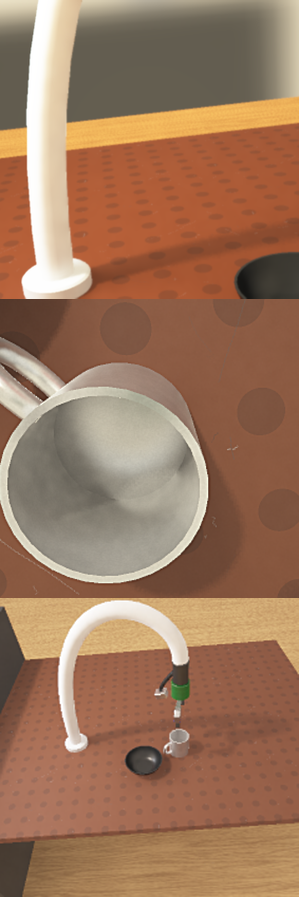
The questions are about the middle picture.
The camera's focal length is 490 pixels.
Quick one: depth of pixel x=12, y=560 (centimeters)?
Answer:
27.2 cm.
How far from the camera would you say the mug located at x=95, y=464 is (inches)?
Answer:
9.9 in.
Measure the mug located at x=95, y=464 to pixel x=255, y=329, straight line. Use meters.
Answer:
0.104 m.
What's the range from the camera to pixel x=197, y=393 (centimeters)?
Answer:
24.5 cm.
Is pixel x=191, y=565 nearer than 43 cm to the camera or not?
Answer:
Yes.
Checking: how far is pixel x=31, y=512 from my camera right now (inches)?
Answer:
7.6 in.
